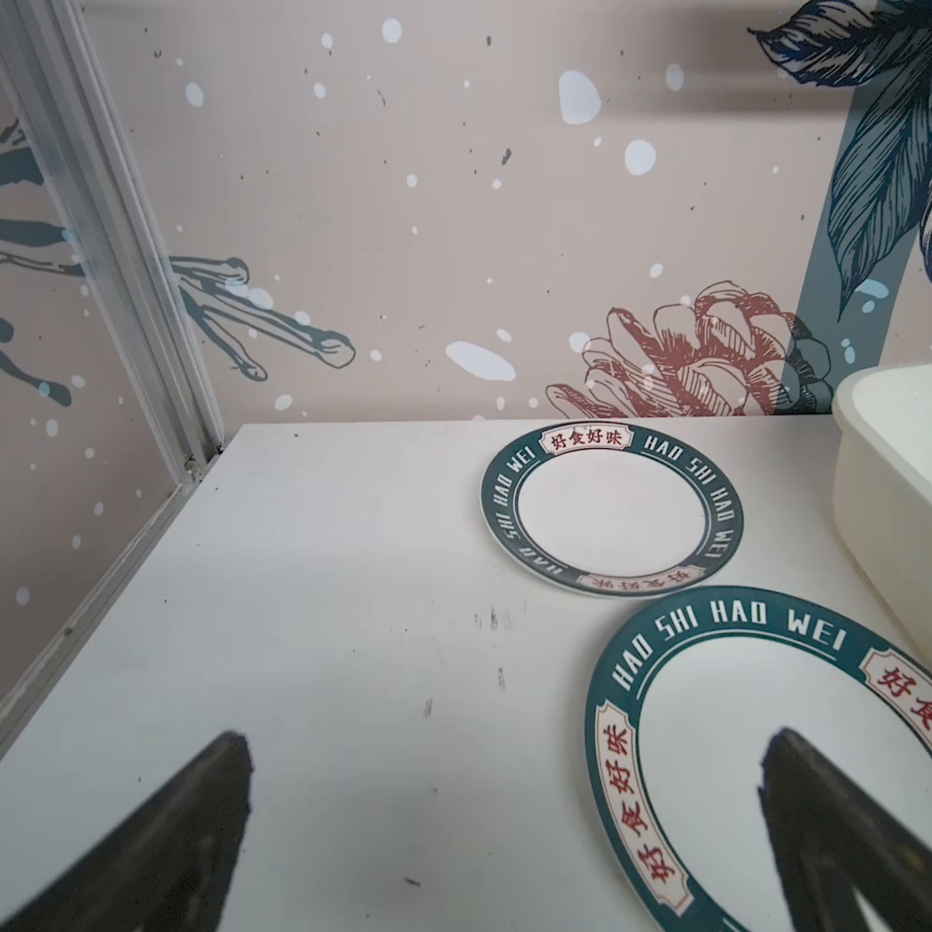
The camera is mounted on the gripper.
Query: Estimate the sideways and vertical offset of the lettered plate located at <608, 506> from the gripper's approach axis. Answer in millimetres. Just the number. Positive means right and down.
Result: (75, 112)
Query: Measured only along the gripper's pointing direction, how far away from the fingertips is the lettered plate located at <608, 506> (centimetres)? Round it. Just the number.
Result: 26
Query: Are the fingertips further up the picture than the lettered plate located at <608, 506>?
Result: no
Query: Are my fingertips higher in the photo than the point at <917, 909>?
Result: yes
